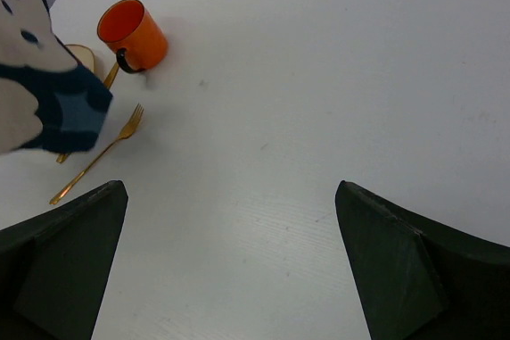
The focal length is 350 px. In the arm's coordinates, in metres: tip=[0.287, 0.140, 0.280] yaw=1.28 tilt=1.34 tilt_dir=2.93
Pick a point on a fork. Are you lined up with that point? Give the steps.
Fork: pixel (131, 126)
Where the gripper would land, going straight down: (314, 268)
Error right in the image: about -0.263 m
Error up in the image: about 0.224 m
Image right, in the arm's axes = (cos(yaw), sin(yaw)) = (cos(1.28), sin(1.28)) = (0.287, 0.958)
Image up, in the arm's axes = (-sin(yaw), cos(yaw)) = (-0.958, 0.287)
Move = error right * image right + error up * image up = -0.263 * (0.287, 0.958) + 0.224 * (-0.958, 0.287) = (-0.290, -0.188) m
Target = tip + move = (0.287, 0.140) + (-0.290, -0.188) = (-0.003, -0.048) m
Distance to move = sqrt((-0.290)^2 + (-0.188)^2) = 0.346 m
Lined up (within 0.02 m)? 0.346 >= 0.02, so no
